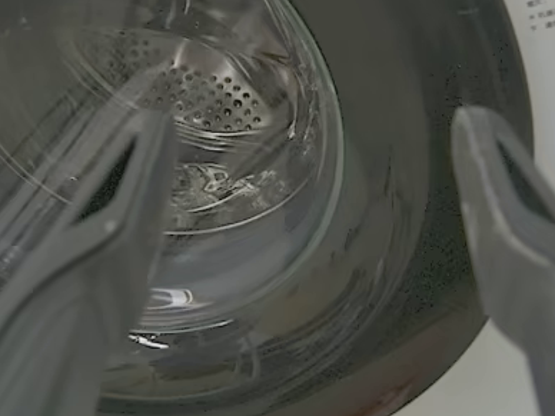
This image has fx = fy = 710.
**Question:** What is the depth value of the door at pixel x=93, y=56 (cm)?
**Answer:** Approx. 46.2 centimeters

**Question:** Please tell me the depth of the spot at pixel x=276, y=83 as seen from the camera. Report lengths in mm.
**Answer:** Approx. 435 millimeters

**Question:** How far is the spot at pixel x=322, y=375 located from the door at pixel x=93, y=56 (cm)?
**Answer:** Approx. 25.8 centimeters

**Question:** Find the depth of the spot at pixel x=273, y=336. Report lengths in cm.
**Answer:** Approx. 49.6 centimeters

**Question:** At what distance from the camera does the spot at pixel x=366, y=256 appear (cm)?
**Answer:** Approx. 42.6 centimeters

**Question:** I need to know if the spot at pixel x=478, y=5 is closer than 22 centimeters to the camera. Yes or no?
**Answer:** No

